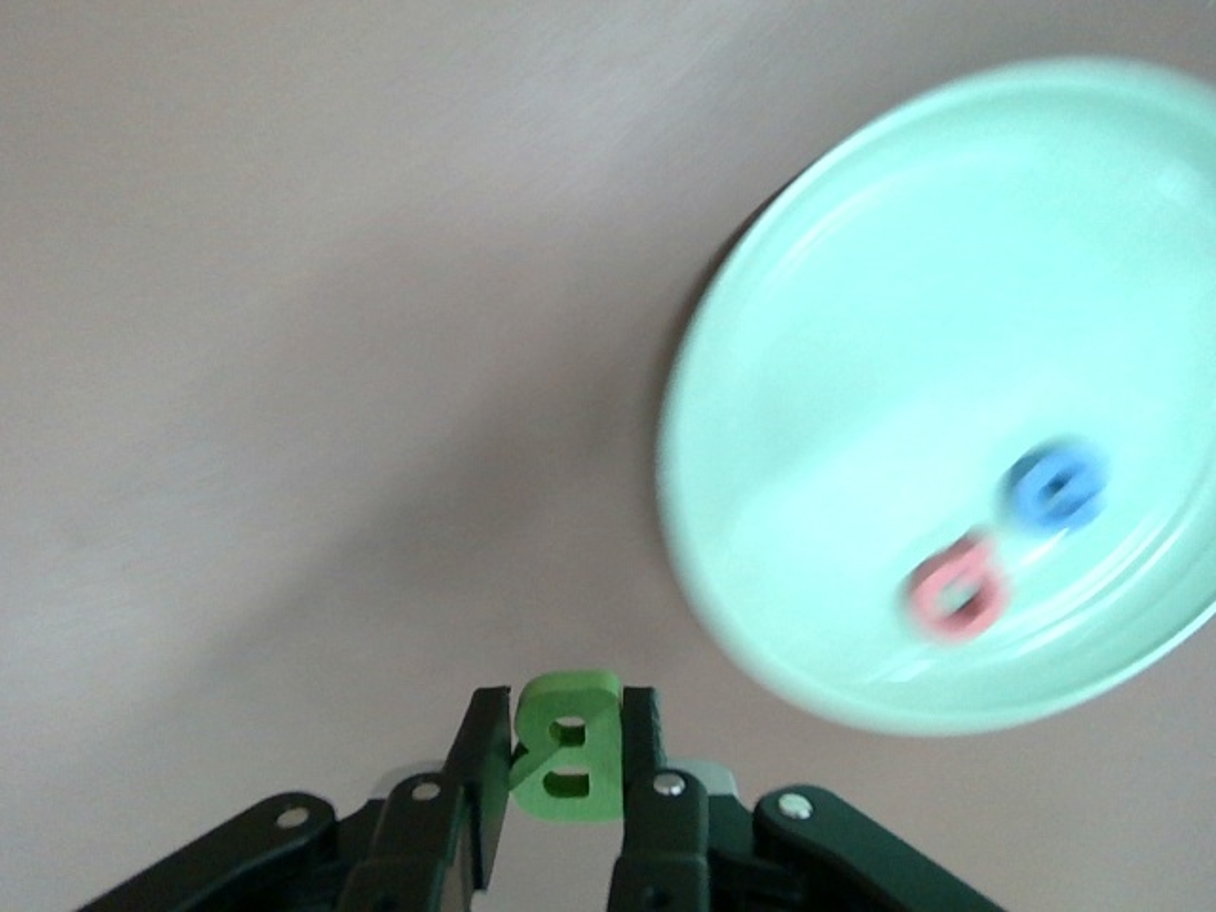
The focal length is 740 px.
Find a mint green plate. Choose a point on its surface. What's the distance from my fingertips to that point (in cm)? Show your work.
Where the fingertips would meet: pixel (564, 726), depth ≈ 16.4 cm
Mint green plate: pixel (981, 285), depth ≈ 22.3 cm
Forward = object depth - fingertip depth = 22.3 - 16.4 = 5.9 cm
Right of the fingertips ≈ 12.3 cm
Down from the fingertips ≈ -11.3 cm
Distance = √(forward² + right² + down²) = √(5.9² + 12.3² + (-11.3)²) = 17.7 cm
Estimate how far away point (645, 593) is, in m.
0.251
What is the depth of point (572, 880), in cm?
28.9
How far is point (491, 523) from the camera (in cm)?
24.0
